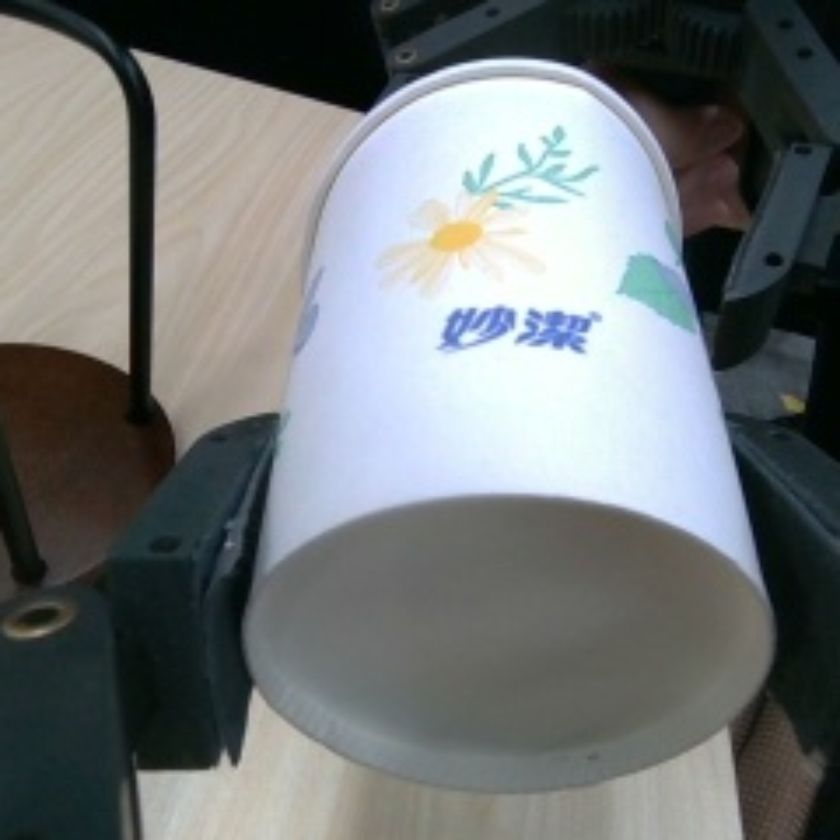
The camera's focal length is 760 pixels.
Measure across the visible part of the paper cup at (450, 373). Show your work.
Actual size ≈ 9.2 cm
Edges: (388, 99), (544, 789)
Size in pixels = √((544 − 388)² + (789 − 99)²) = 707 px
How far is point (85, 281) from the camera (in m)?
0.312
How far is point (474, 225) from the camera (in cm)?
8.1
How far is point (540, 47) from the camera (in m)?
0.181
